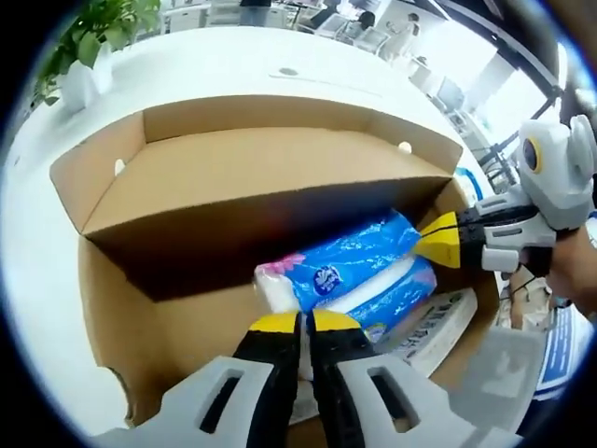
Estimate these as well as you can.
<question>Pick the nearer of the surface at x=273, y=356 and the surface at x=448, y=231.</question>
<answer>The surface at x=273, y=356</answer>
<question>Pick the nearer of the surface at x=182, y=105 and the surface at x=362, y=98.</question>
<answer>The surface at x=182, y=105</answer>
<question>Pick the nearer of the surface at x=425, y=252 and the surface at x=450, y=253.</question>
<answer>The surface at x=450, y=253</answer>
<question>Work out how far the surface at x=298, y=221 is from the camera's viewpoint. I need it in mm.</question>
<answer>123 mm</answer>
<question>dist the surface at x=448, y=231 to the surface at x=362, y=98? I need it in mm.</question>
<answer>359 mm</answer>
